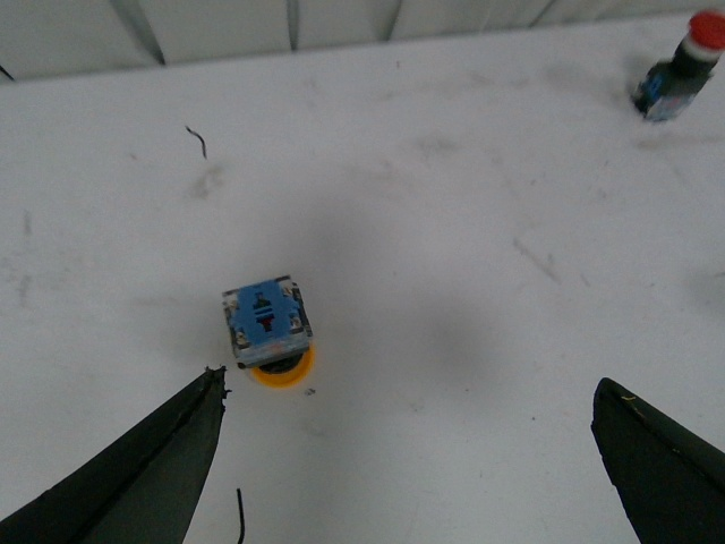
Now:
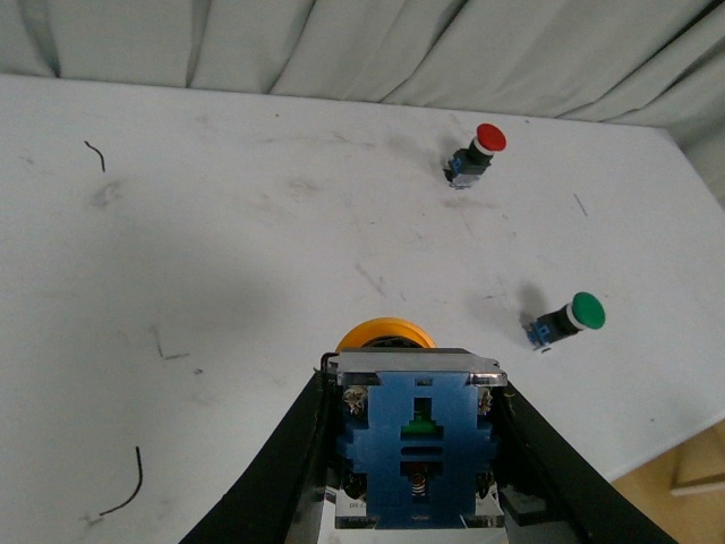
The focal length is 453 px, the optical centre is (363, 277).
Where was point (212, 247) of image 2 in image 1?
[325, 233]
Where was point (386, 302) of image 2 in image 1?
[561, 288]
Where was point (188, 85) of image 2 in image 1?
[294, 47]
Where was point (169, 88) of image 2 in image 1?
[273, 55]
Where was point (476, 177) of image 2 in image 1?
[686, 100]
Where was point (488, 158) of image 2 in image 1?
[708, 66]
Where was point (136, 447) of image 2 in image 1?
[237, 488]
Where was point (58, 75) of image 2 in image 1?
[163, 62]
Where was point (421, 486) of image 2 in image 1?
moved
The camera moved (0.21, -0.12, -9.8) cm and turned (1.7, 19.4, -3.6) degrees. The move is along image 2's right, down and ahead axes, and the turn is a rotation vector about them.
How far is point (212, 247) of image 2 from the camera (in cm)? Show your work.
In image 1: (325, 233)
Lens distortion: small
Corrected for the turn = (325, 233) rotated by (-1.7, -19.4, 3.6) degrees = (163, 236)
Shift in x = 163 - 212 = -49 px
Pixels from centre = 163 - 363 = -200 px
Depth = (focal length × move right - pixels from centre × move ahead) / shift = (453 × 0.21 - (-200) × (-9.8)) / (-49) = (95.13 - 1960) / (-49) = -1864.87 / (-49) = 38.1 cm
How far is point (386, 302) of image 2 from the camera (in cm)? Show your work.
In image 1: (561, 288)
Lens distortion: small
Corrected for the turn = (561, 288) rotated by (-1.7, -19.4, 3.6) degrees = (395, 307)
Shift in x = 395 - 386 = 9 px, too small to triangulate
Depth ≈ 42.8 cm
